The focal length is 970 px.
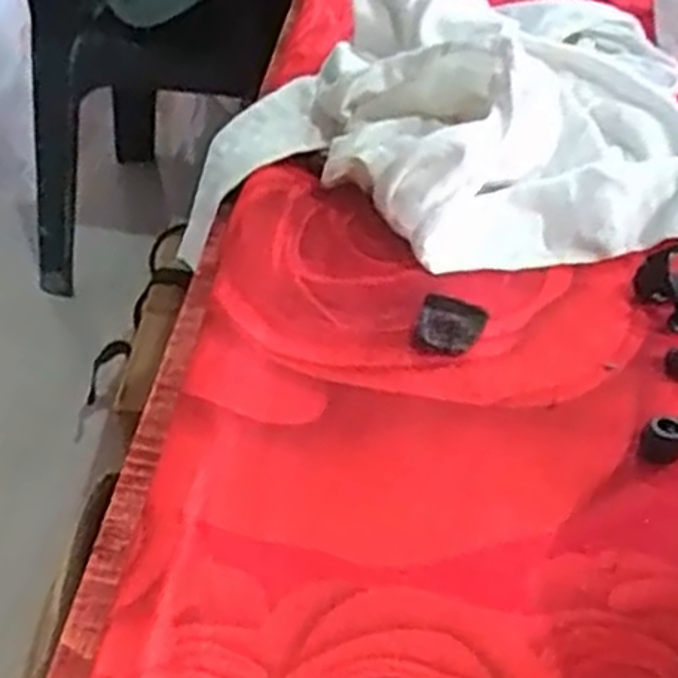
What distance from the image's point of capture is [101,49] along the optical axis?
1.017m

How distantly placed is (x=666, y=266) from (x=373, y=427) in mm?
136

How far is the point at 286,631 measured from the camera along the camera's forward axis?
266 millimetres

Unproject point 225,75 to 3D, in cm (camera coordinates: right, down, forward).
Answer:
(-10.8, -25.0, 95.5)

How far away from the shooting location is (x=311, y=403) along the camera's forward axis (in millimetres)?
339

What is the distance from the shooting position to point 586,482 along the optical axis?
31.2cm

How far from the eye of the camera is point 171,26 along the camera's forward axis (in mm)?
973

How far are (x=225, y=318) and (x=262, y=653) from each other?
146 millimetres

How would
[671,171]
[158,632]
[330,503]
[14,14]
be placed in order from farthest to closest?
[14,14]
[671,171]
[330,503]
[158,632]

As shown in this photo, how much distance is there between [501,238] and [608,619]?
188mm

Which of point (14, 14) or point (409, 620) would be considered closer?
point (409, 620)

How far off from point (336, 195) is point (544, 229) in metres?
0.094

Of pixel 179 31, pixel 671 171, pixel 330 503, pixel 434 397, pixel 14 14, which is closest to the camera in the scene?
pixel 330 503

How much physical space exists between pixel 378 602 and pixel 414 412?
0.080 m

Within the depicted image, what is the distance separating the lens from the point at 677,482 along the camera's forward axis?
0.310m

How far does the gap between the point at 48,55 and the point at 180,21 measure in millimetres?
170

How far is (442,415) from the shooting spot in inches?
13.15

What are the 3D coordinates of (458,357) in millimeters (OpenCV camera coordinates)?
(43, 7, 352)

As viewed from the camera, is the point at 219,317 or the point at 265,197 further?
the point at 265,197

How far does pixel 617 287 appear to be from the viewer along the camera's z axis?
38.9cm

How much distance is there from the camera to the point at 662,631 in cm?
26.7

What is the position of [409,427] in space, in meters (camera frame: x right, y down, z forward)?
(0.024, 0.030, 0.330)

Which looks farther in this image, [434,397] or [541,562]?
[434,397]
